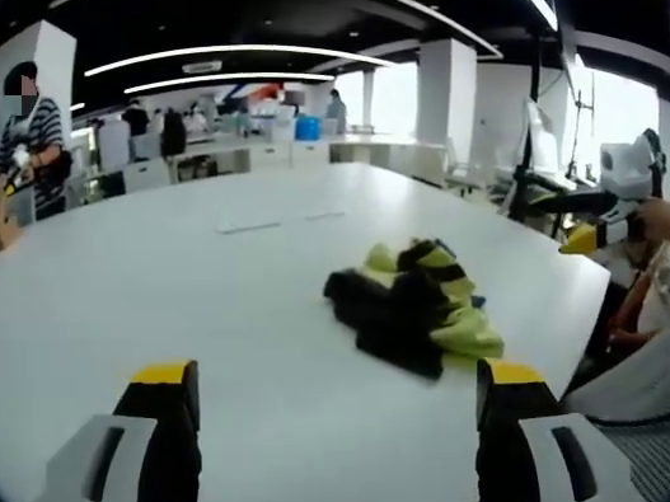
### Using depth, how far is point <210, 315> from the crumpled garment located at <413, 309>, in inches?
Looks like 9.6 in.

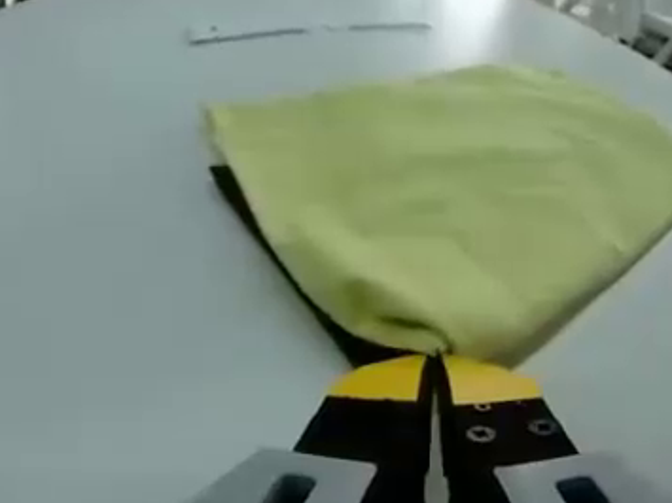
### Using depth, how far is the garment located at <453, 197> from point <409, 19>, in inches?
Looks like 14.2 in.

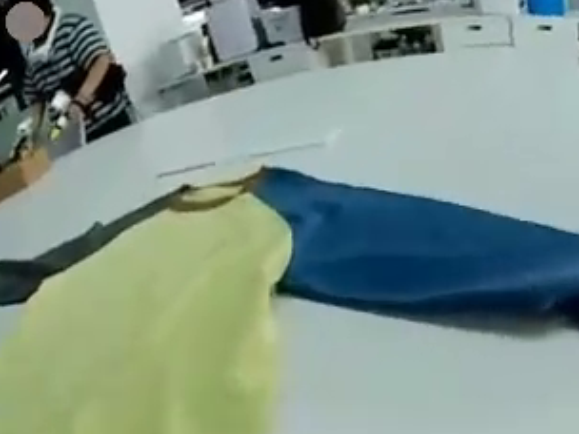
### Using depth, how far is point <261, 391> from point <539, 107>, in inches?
Looks like 19.9 in.

